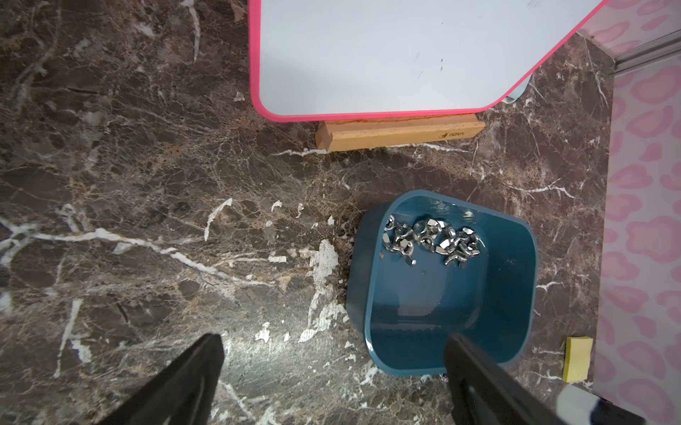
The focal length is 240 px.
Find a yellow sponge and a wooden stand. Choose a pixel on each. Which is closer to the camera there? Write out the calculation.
Yellow sponge: pixel (577, 358), depth: about 45.5 cm
Wooden stand: pixel (402, 133), depth: about 22.4 cm
Depths: 22.4 < 45.5
Closer: wooden stand
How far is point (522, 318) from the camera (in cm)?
29.8
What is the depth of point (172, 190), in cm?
20.5
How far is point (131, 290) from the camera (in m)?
0.194
